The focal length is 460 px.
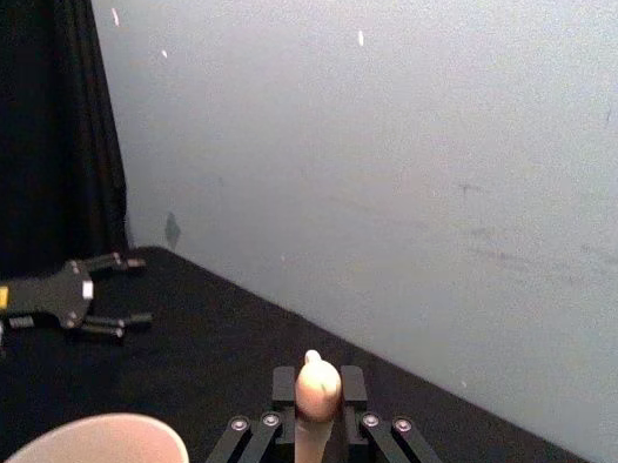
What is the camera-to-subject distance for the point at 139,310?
67.9 centimetres

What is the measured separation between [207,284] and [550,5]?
594 mm

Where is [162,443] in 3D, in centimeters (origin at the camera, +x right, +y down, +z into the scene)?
(-10.8, 15.6, 33.5)

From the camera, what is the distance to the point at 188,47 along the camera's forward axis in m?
0.713

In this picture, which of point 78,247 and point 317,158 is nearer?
point 317,158

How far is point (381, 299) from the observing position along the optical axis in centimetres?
54.2

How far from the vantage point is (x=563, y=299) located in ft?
1.287

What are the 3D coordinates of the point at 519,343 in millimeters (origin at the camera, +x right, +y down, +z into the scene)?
(194, 104, 429)

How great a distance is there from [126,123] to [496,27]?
0.773 m

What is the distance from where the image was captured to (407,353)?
1.743 ft

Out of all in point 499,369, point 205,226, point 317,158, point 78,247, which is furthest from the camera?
point 78,247

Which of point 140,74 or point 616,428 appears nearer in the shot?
point 616,428

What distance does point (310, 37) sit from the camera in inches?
20.77

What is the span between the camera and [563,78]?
0.354 metres

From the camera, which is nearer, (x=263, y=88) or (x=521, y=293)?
(x=521, y=293)

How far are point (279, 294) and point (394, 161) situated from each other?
0.965ft

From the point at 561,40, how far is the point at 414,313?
0.959 ft

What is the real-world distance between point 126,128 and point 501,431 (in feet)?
2.817

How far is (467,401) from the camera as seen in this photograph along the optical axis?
18.43 inches

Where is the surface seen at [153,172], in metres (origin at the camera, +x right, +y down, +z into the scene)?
(-0.307, -0.117, 0.903)

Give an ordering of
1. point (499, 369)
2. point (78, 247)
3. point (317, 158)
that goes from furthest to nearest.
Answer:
point (78, 247)
point (317, 158)
point (499, 369)

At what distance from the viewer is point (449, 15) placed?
40.7 centimetres

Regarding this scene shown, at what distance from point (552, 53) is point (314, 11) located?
0.265 m
